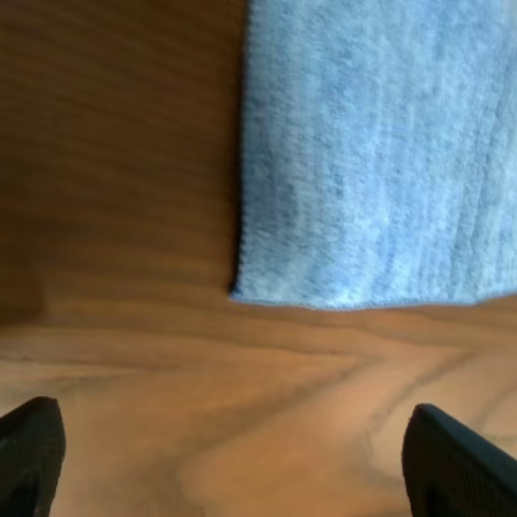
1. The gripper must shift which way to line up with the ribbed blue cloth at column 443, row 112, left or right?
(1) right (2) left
1
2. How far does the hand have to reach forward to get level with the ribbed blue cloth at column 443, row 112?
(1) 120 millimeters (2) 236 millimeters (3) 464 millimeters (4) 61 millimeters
1
